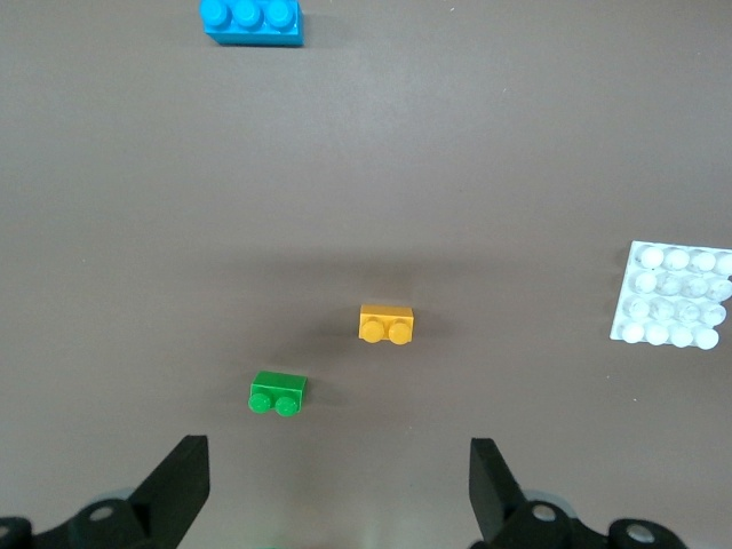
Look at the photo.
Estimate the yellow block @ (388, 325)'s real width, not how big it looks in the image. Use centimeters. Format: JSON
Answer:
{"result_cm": 4.2}
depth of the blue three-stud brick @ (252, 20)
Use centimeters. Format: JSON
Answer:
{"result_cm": 42.8}
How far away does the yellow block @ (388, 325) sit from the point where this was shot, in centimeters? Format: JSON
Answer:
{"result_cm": 51.9}
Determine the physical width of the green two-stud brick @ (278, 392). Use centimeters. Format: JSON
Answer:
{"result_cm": 6.6}
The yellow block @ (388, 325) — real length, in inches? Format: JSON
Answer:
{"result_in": 2.4}
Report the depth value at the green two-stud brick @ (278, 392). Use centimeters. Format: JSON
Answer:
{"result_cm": 53.7}
